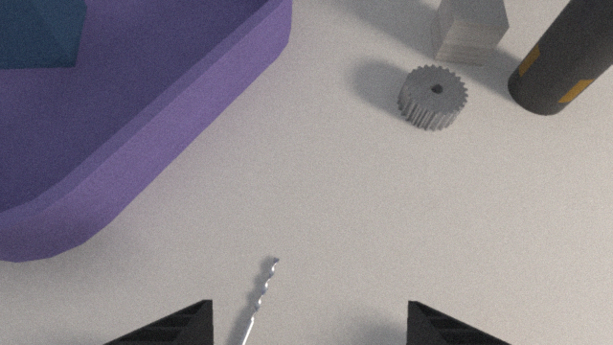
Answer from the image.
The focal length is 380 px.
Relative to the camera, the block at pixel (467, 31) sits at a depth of 25.7 cm.
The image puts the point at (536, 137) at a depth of 25.7 cm.
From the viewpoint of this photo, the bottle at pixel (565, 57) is 22.7 cm away.
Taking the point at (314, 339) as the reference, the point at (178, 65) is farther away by 6.9 cm.
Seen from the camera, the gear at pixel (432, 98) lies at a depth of 24.2 cm.
